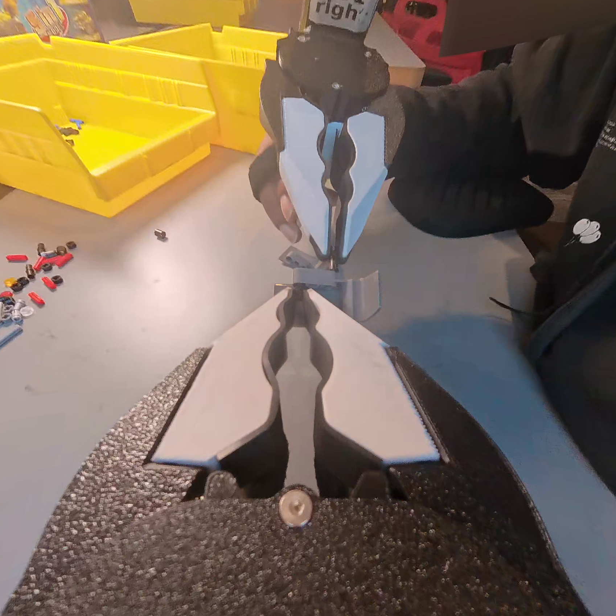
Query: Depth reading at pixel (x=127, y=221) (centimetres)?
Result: 31.7 centimeters
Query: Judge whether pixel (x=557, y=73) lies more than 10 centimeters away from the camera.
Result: Yes
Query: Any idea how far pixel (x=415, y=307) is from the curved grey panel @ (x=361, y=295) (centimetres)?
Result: 12.1 centimeters
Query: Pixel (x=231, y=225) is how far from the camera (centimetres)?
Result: 32.1 centimeters
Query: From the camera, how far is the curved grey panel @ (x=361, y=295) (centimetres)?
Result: 14.9 centimeters
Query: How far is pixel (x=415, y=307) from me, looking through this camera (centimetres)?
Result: 25.1 centimeters
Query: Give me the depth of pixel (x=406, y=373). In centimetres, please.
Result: 8.6 centimeters
